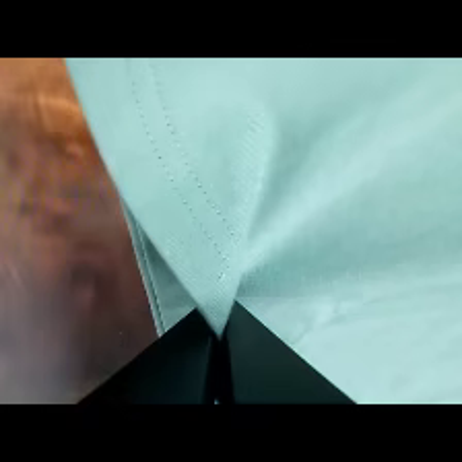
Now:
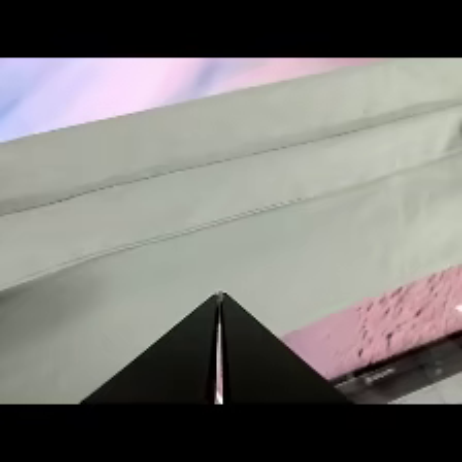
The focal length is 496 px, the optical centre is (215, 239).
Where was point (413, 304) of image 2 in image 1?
out of view
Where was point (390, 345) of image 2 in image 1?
out of view
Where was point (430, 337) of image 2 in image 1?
out of view
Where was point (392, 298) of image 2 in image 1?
out of view
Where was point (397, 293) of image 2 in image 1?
out of view
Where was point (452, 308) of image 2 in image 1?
out of view
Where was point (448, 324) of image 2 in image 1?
out of view
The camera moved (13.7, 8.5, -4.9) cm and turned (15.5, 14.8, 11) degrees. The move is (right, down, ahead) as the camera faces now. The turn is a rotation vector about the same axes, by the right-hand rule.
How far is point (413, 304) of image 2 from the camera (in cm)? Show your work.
Match in image 1: out of view, so can't triangulate
Depth by eye ≈ 40.1 cm
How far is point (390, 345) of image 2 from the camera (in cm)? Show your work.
Match in image 1: out of view, so can't triangulate
Depth by eye ≈ 40.6 cm
